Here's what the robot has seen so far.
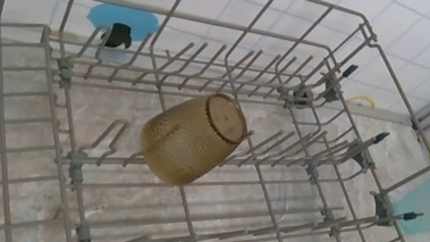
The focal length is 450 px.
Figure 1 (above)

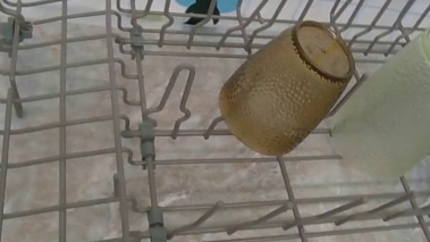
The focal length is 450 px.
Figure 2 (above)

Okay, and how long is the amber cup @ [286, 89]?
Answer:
4 inches
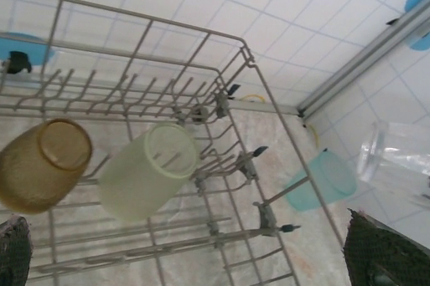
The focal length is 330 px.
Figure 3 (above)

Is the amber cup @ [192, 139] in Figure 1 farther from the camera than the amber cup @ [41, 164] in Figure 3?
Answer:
yes
